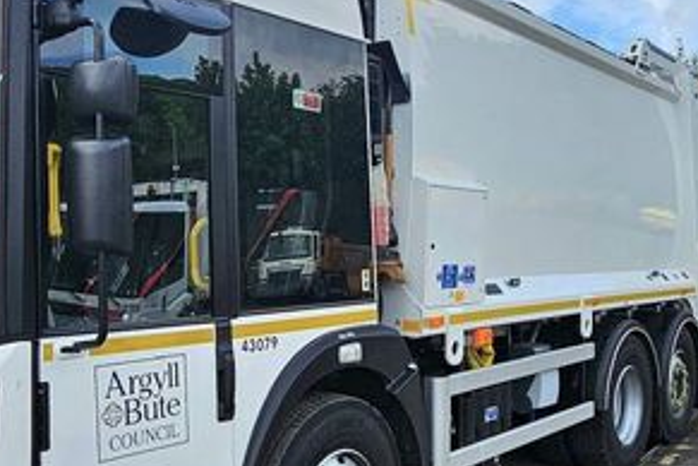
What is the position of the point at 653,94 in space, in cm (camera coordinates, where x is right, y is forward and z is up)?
(253, 762, 115)

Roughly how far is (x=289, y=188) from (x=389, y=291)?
95cm

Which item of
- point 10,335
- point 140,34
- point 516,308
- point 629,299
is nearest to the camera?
point 10,335

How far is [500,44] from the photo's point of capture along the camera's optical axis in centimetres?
523

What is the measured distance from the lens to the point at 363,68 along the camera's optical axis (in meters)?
4.14

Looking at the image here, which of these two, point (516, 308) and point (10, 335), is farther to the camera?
point (516, 308)

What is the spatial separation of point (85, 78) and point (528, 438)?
12.6 ft

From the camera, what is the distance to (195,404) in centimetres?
313

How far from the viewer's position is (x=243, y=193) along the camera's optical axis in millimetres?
3388

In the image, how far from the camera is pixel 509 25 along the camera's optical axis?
533 cm

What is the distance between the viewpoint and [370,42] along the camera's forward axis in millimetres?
4289

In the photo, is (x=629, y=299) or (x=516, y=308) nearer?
(x=516, y=308)

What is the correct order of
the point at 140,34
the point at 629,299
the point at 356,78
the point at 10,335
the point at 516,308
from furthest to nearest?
the point at 629,299
the point at 516,308
the point at 356,78
the point at 140,34
the point at 10,335

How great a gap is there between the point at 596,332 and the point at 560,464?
1.06 m

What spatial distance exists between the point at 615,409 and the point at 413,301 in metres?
2.99

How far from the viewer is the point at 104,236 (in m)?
2.51

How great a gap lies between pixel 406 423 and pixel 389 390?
0.78 feet

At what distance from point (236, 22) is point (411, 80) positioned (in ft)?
3.89

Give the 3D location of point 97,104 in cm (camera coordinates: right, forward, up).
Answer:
(-73, 256, 37)

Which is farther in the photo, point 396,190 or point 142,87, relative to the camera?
point 396,190

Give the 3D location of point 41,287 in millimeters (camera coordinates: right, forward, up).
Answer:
(-919, 2654, -161)

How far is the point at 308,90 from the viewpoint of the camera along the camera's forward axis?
12.4 ft

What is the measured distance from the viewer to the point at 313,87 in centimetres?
381
